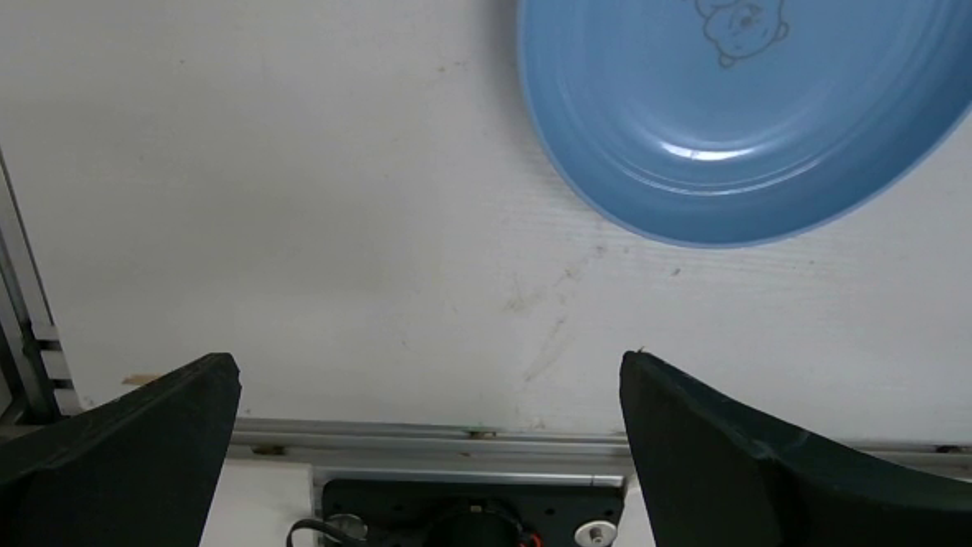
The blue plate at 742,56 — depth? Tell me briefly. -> The depth is 27.4 cm.
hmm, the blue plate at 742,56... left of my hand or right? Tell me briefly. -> Hmm, right.
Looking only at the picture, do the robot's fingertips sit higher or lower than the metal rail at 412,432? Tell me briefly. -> In the picture, the robot's fingertips appear higher than the metal rail at 412,432.
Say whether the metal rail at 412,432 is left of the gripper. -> Yes
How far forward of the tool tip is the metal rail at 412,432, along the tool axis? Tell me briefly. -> Approximately 10.2 cm.
